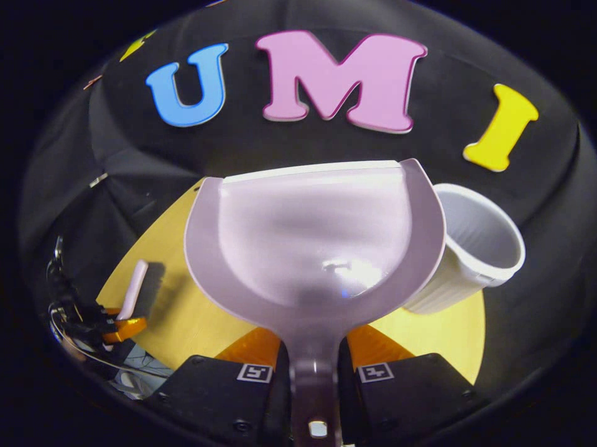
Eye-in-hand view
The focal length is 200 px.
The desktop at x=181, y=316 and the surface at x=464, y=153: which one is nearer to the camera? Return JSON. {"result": "surface at x=464, y=153"}
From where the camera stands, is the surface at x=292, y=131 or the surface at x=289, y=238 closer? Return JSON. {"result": "surface at x=289, y=238"}
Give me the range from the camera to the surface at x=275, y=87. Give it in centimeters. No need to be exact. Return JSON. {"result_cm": 26}
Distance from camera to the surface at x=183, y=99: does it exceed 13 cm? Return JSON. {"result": true}
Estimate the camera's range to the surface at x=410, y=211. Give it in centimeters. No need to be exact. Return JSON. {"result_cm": 15}
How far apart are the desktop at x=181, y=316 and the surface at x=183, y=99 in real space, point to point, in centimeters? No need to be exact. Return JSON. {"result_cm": 56}
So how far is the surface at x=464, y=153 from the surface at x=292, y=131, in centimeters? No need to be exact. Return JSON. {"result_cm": 35}
